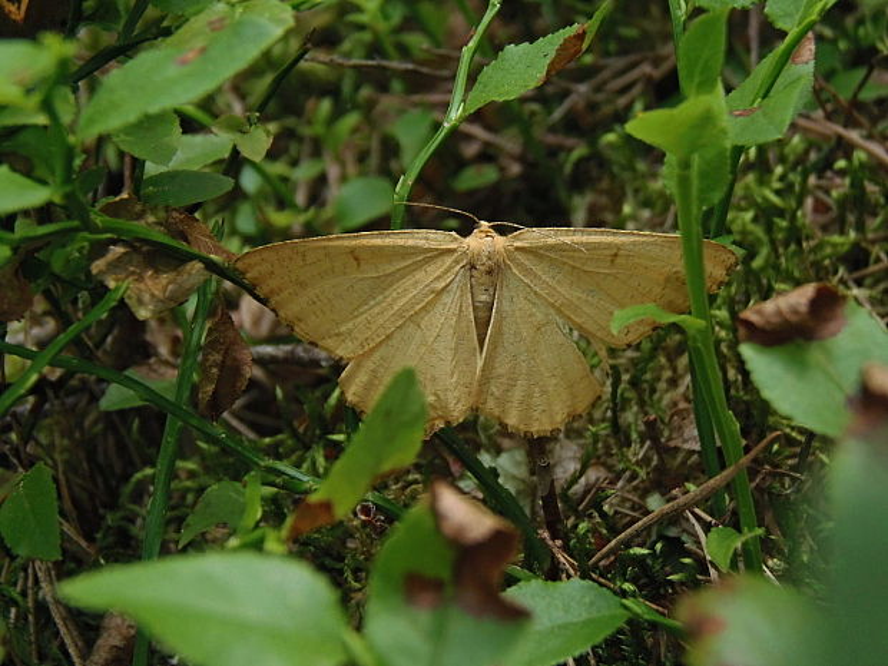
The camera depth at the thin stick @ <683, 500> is 13.5 cm.
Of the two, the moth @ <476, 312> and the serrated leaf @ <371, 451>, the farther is the moth.
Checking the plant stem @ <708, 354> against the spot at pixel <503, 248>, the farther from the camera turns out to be the spot at pixel <503, 248>.
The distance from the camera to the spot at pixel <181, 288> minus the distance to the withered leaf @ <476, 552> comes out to 4.2 cm.
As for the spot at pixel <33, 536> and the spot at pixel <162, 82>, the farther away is the spot at pixel <33, 536>.
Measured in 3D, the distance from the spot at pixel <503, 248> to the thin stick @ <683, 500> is 3.5 cm.
